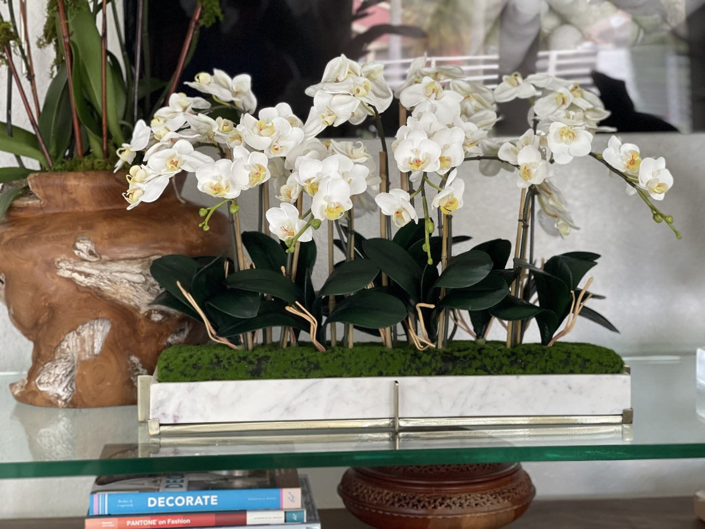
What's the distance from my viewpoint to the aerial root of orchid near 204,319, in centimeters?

It's roughly 142.2 cm from the lens.

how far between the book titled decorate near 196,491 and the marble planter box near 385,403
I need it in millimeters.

253 mm

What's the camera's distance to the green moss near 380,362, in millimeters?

It's 1437 mm away.

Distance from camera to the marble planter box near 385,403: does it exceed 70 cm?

Yes

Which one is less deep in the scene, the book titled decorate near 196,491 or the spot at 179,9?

The book titled decorate near 196,491 is nearer.

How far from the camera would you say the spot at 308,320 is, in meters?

It's roughly 1.444 m from the lens.

